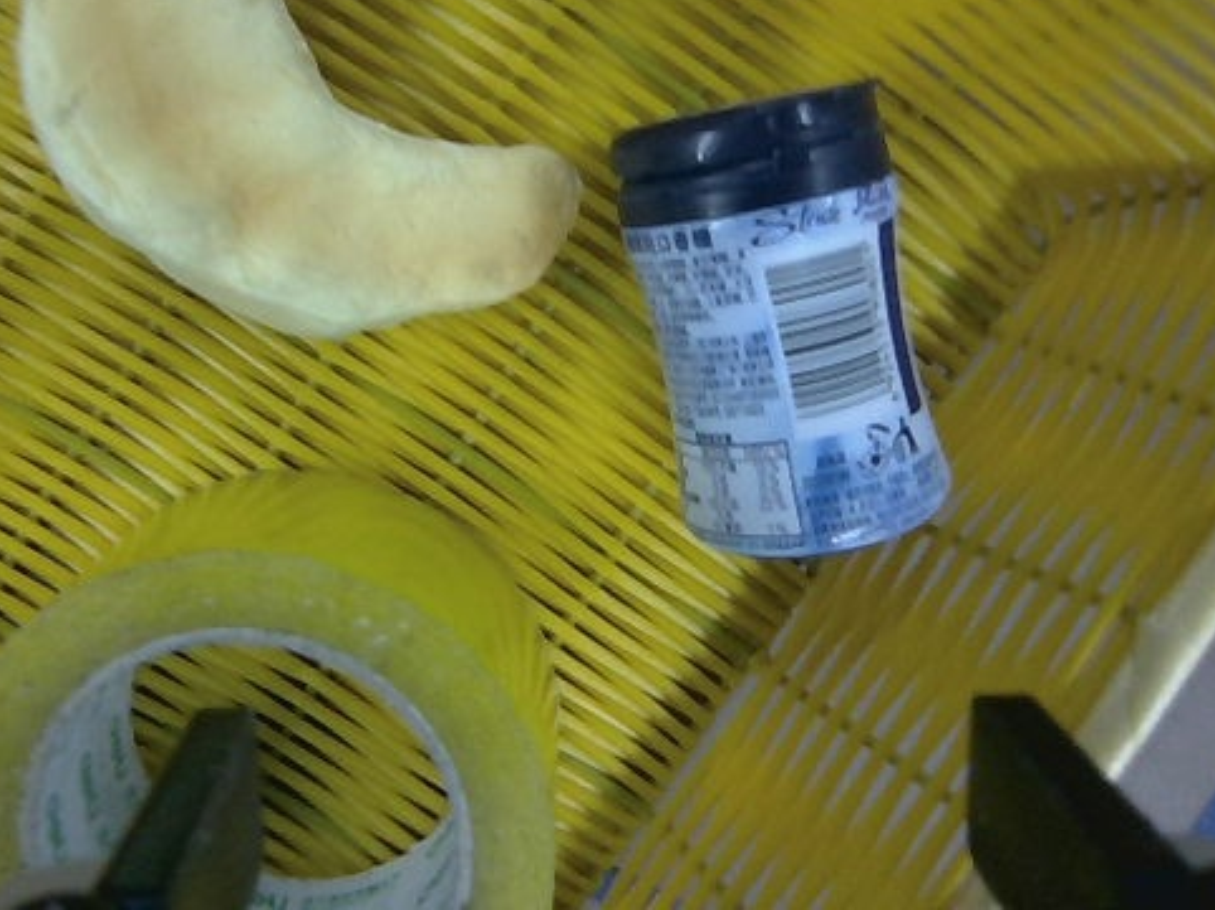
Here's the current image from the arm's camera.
grip width for the label @ <807, 444> ... 0.042 m
object length the label @ <807, 444> ... 0.059 m
